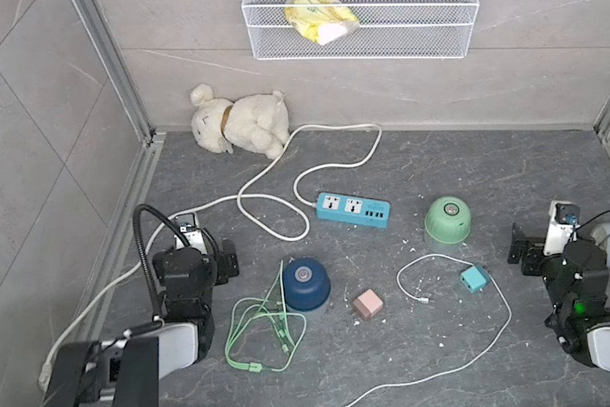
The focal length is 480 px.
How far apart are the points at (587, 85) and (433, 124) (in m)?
0.383
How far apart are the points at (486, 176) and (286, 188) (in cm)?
47.5
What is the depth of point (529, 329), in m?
0.904
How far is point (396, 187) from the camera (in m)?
1.120
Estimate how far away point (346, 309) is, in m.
0.928
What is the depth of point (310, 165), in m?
1.164
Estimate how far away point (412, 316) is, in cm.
91.8
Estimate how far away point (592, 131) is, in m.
1.258
